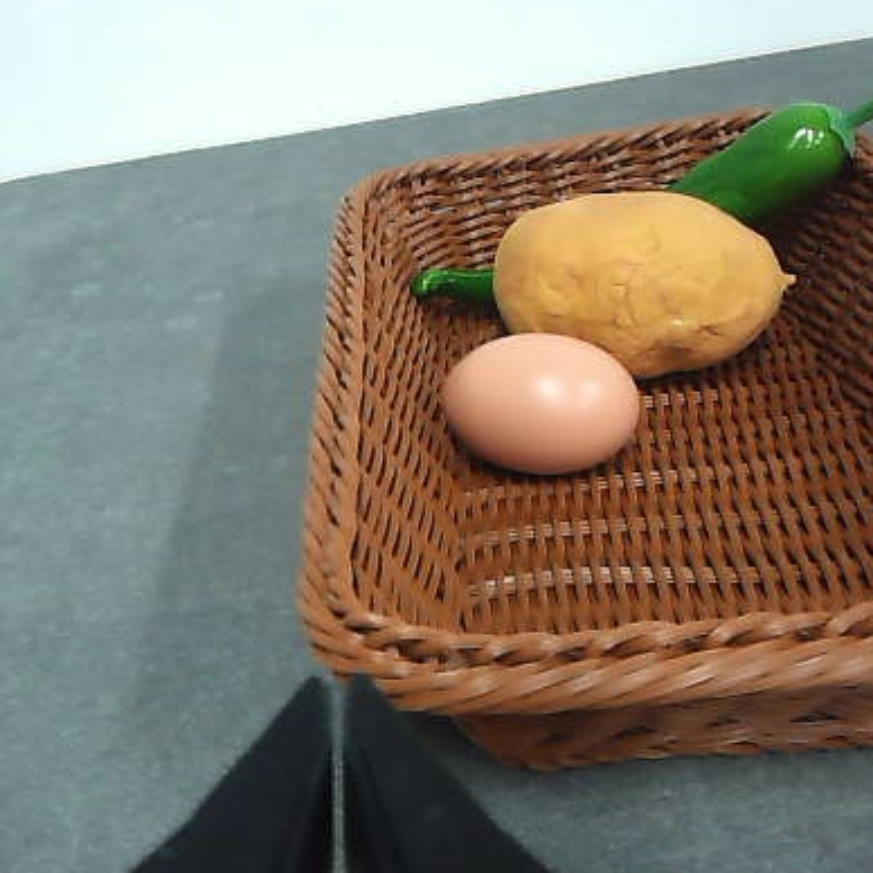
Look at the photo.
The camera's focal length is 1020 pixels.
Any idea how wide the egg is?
5.8 cm
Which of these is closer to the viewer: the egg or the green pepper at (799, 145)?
The egg
